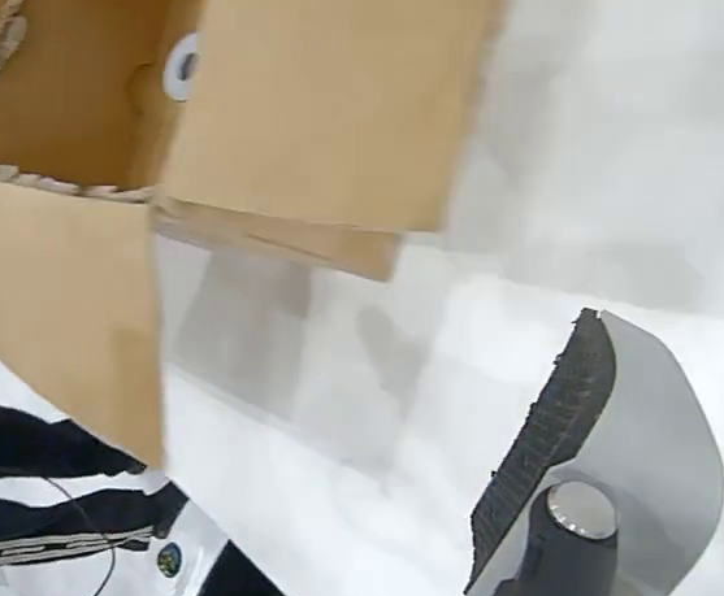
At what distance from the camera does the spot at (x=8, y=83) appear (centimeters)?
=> 46.1
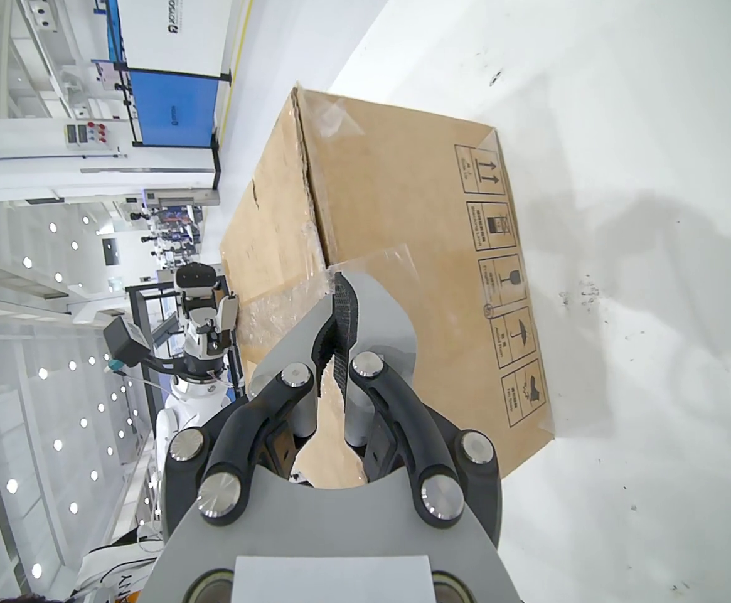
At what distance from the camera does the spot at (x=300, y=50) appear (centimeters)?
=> 169.0
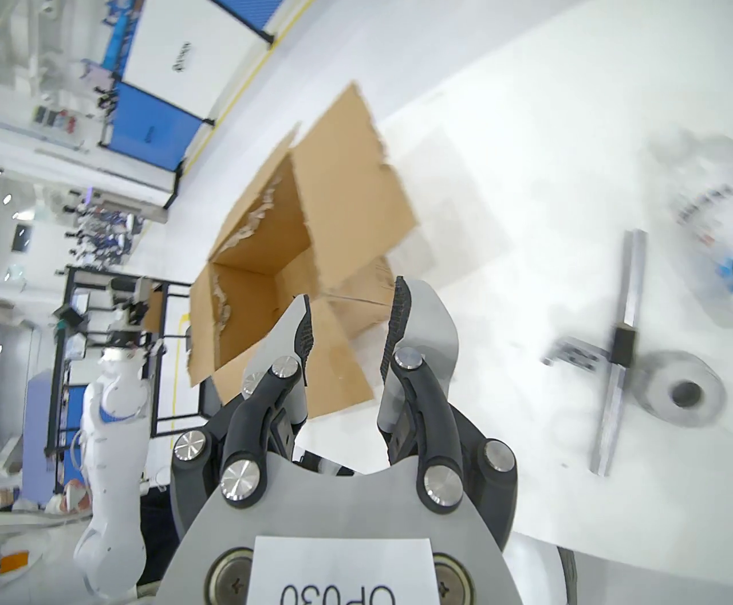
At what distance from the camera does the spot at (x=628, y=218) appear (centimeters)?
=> 24.4
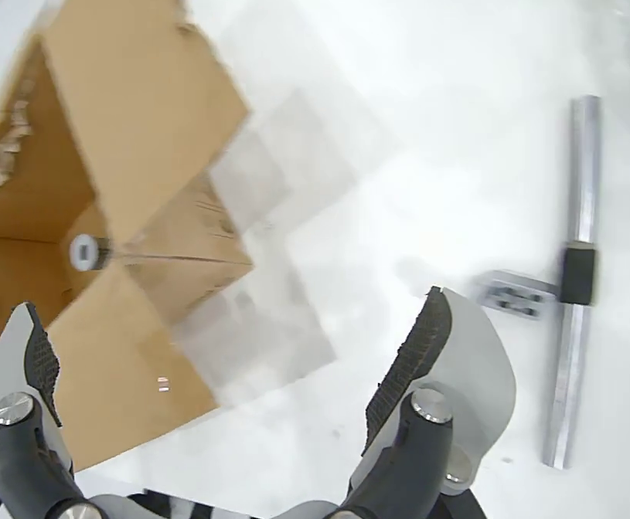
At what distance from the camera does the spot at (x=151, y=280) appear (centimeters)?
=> 27.4
